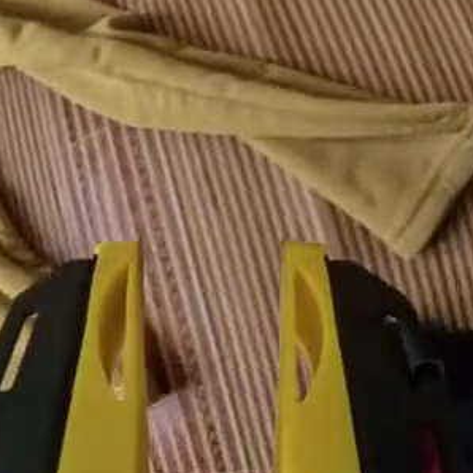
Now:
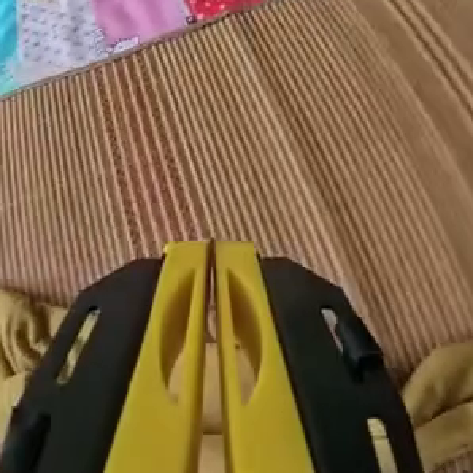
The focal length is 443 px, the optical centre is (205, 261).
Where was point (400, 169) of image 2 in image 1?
out of view
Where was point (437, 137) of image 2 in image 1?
out of view
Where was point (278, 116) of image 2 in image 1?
out of view
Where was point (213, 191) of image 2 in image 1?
out of view
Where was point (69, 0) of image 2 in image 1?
out of view
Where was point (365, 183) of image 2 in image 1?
out of view
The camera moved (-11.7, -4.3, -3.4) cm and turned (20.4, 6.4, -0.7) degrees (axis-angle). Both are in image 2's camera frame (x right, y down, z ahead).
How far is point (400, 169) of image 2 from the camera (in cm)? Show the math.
Same point in image 1: out of view, so can't triangulate
Depth by eye ~ 40.8 cm
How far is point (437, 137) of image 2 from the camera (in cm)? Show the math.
Same point in image 1: out of view, so can't triangulate
Depth by eye ~ 41.1 cm
